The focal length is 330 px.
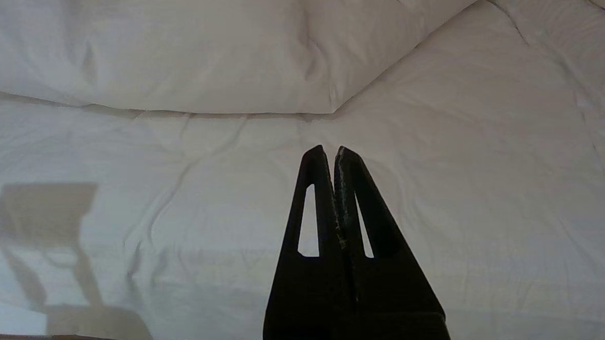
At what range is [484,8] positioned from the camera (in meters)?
0.870

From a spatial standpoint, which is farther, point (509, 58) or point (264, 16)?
point (509, 58)

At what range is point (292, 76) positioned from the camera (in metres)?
0.468

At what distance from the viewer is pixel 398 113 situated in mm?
560

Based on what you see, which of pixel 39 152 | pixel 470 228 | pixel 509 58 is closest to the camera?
pixel 470 228

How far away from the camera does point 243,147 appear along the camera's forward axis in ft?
1.652

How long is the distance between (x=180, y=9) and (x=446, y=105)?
1.451 feet

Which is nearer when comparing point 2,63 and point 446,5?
point 2,63

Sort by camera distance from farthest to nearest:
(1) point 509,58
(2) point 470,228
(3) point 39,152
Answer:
(1) point 509,58 > (3) point 39,152 > (2) point 470,228

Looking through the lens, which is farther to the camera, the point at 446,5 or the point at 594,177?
the point at 446,5

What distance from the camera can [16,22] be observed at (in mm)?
477

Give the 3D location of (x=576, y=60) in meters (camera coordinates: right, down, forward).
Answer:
(0.528, -0.212, 0.628)

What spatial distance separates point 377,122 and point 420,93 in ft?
0.425

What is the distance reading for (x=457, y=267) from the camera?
0.384 m

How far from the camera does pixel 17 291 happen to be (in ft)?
1.562

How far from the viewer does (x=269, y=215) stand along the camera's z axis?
0.416 m

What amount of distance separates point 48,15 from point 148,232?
33.5 cm

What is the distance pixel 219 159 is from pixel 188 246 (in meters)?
0.133

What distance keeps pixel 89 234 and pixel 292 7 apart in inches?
15.71

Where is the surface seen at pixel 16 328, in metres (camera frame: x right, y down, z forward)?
(-0.455, 0.252, 0.534)

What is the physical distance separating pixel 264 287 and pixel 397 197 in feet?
0.670

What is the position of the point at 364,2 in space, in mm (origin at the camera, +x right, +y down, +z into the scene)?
(106, -289, 574)

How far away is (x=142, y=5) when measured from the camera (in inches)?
17.23
